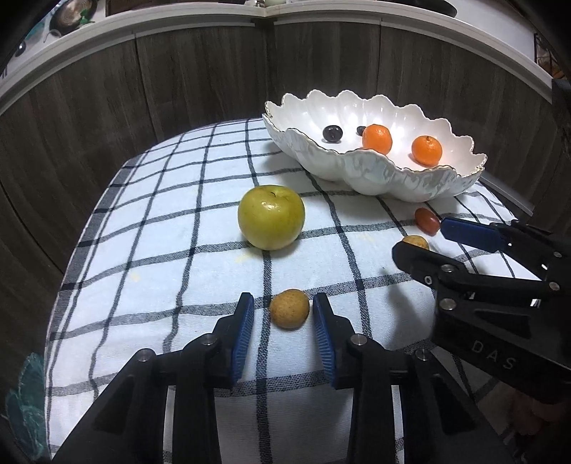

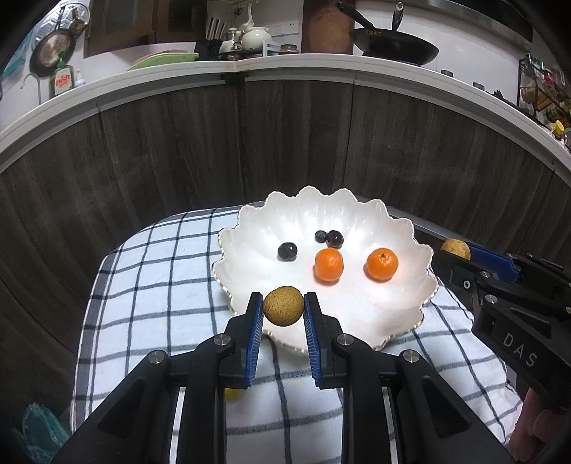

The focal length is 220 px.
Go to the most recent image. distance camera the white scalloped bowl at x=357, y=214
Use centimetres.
35.2 centimetres

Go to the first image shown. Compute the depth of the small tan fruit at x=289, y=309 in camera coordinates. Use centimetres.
11.4 centimetres

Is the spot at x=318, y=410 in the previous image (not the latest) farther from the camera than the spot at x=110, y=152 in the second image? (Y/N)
N

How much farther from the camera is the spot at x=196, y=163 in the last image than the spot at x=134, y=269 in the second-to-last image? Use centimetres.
43.7 centimetres

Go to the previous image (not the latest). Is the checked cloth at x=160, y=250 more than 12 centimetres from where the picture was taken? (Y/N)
Y

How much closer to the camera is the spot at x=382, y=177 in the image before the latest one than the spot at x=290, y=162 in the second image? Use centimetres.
49.8 centimetres

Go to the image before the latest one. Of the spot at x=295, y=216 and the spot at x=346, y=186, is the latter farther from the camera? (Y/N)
Y

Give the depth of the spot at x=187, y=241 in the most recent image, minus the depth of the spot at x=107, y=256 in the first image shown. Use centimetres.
20.4 centimetres

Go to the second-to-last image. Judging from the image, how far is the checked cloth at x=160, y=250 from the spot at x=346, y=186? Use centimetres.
19.1 centimetres

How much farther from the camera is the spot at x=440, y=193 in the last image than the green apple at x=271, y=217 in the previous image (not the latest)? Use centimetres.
30.5 centimetres

